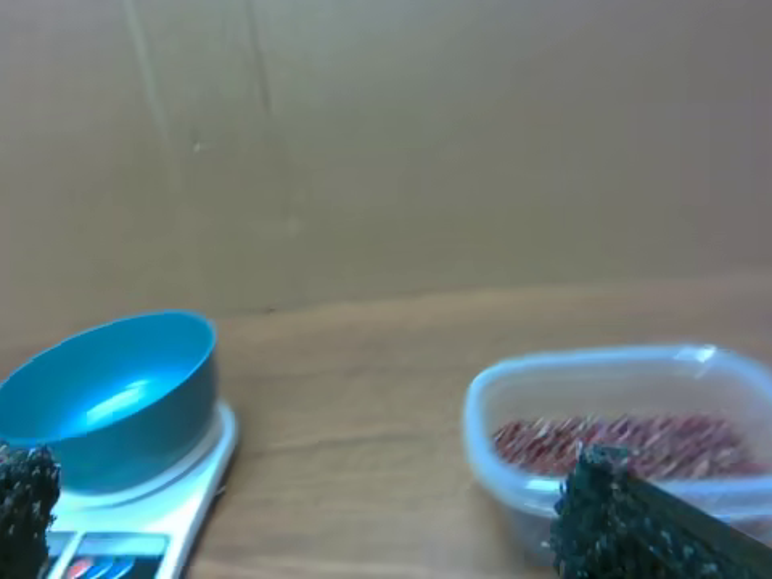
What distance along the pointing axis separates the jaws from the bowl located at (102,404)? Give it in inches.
11.4 in

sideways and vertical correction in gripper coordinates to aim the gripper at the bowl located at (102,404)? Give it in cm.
left by 18.3 cm / down by 20.5 cm

